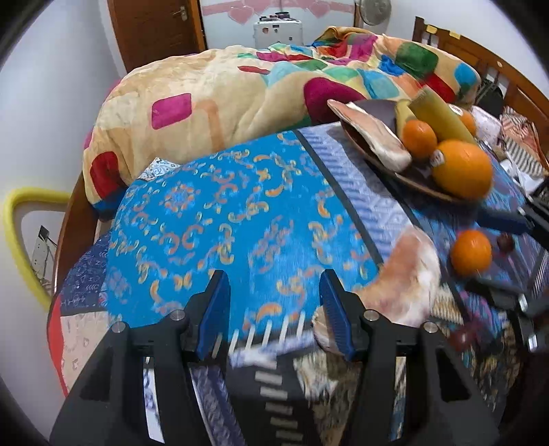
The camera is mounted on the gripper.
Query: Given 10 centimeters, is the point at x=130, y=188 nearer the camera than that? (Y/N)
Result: N
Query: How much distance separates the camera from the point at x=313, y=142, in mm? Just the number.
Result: 206
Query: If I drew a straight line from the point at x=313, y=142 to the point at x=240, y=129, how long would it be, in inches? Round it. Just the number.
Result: 7
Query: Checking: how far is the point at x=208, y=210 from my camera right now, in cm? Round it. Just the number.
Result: 16
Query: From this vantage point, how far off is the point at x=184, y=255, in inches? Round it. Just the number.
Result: 6
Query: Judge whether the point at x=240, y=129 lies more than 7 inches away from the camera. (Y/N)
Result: Y
